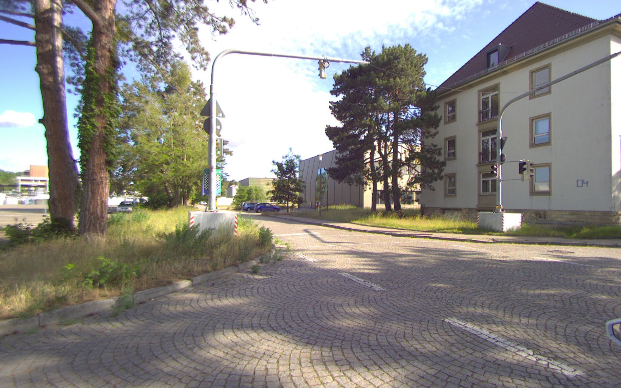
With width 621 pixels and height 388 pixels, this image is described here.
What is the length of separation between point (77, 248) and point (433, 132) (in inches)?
1056

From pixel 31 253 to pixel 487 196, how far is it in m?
29.2

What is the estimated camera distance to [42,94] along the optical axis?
865 cm

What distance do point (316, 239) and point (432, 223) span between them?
8431 mm

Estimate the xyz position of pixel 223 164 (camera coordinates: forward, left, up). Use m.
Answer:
(38.78, 10.94, 3.72)

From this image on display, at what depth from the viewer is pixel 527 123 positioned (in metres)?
24.1

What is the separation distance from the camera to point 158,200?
1550 inches

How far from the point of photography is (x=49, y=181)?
917 centimetres

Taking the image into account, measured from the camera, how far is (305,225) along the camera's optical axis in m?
18.2

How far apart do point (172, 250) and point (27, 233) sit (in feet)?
14.7

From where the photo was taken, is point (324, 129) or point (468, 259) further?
point (324, 129)

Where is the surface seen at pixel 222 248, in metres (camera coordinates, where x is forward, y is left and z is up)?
(7.81, 2.23, -1.23)

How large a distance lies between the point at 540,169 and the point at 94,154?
30.2 m

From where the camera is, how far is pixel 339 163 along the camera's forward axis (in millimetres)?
33778

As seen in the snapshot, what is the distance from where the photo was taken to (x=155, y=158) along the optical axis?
125 feet

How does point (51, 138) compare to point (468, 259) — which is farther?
point (51, 138)

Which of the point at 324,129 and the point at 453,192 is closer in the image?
the point at 453,192

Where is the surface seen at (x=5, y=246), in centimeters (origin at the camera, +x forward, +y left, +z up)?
(779, 752, -118)

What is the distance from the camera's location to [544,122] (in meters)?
22.9

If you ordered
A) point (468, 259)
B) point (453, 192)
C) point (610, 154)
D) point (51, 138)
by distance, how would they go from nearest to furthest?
point (468, 259) < point (51, 138) < point (610, 154) < point (453, 192)

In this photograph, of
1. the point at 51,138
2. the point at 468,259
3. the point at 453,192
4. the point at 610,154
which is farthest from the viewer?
the point at 453,192

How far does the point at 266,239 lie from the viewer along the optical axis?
387 inches

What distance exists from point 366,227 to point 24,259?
14651mm
